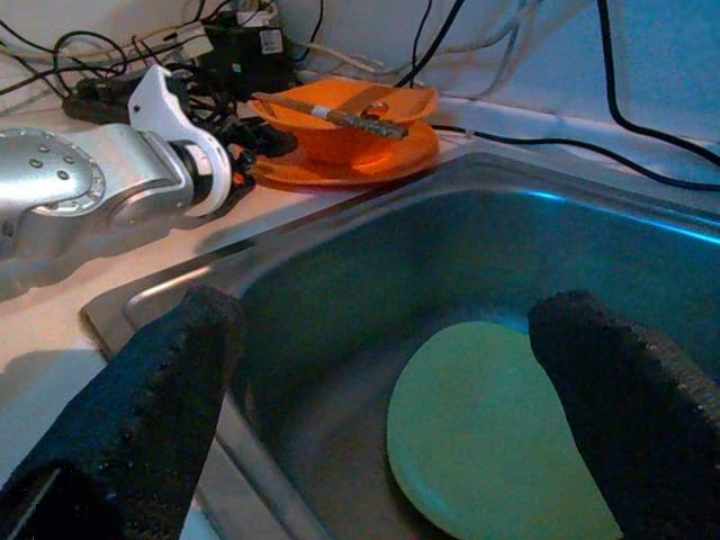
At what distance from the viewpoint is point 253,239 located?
347 millimetres

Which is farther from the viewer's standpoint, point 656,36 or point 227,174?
point 656,36

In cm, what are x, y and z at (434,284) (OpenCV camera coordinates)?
(7.4, 2.1, 44.7)

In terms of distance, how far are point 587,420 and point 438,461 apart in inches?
11.62

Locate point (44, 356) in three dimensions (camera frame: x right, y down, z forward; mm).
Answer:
(-180, 53, 254)

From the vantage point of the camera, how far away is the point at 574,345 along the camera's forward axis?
0.279 feet

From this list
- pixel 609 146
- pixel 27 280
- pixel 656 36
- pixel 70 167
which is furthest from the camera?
pixel 609 146

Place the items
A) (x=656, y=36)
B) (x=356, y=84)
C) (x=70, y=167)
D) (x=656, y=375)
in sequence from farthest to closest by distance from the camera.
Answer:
(x=356, y=84) > (x=656, y=36) > (x=70, y=167) > (x=656, y=375)

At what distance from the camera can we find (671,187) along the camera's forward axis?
1.303 feet

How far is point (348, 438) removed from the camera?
1.236ft

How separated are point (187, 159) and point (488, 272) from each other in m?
0.294

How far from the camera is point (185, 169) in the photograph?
0.294 meters

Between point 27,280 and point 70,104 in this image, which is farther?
point 70,104

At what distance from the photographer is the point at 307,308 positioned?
353 millimetres

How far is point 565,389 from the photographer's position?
8.9cm

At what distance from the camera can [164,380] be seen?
0.219 feet

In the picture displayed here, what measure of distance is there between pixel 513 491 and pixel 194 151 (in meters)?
0.335

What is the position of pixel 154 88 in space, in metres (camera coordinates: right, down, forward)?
(-0.155, -0.131, 0.336)

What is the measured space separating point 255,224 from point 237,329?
11.22 inches

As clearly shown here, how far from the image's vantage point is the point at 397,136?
345 millimetres

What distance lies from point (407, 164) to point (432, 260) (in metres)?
0.101

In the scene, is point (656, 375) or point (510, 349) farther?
point (510, 349)

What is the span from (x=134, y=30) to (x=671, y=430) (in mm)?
919
